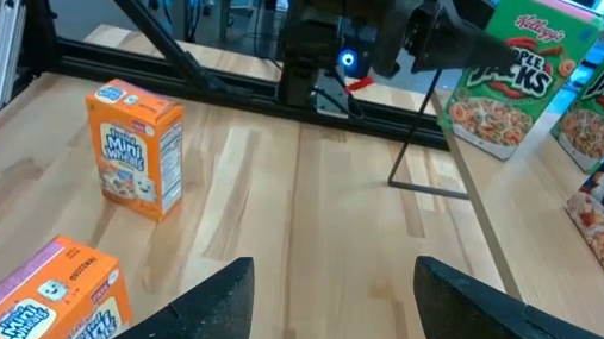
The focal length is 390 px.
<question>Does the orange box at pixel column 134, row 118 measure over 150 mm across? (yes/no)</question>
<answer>No</answer>
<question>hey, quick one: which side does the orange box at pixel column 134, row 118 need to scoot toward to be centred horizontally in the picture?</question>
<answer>Right</answer>
